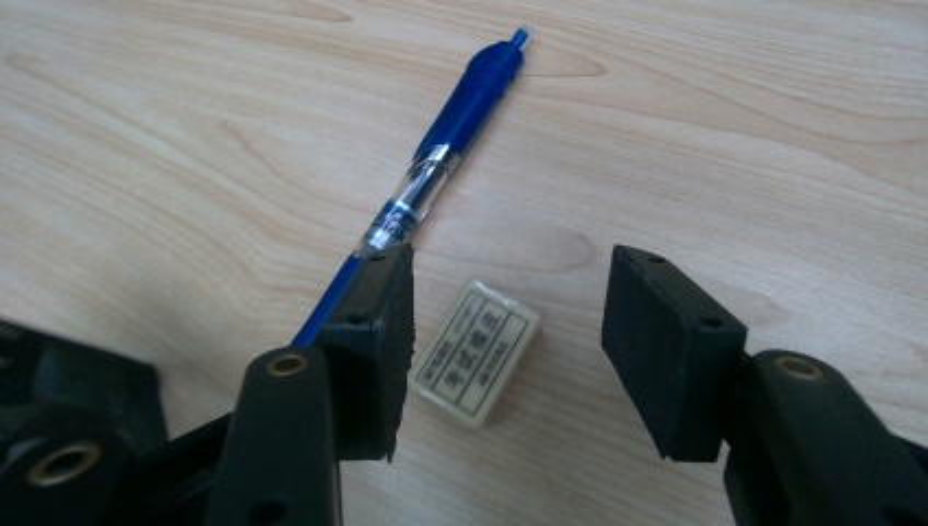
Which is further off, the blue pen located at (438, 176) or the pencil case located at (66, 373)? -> The blue pen is the more distant one.
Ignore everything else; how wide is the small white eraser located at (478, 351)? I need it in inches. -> It's about 0.8 inches across.
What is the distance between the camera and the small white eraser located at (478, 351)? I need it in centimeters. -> Depth: 11.9 centimeters.
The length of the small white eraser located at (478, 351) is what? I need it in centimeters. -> 3.1 centimeters end to end.
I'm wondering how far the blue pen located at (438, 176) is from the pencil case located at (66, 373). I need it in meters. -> roughly 0.100 meters
